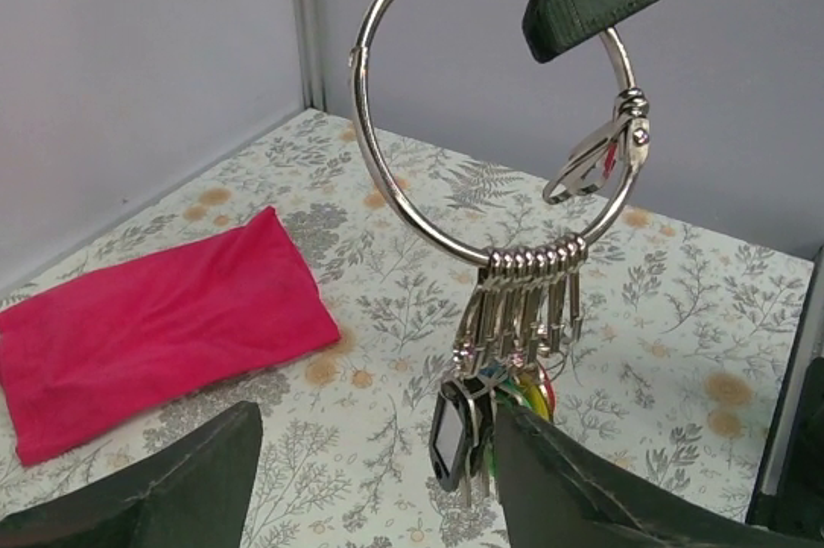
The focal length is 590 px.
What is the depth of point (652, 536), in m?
0.070
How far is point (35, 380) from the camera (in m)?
0.501
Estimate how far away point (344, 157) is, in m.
0.803
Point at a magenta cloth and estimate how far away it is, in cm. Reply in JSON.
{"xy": [120, 340], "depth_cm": 53.8}
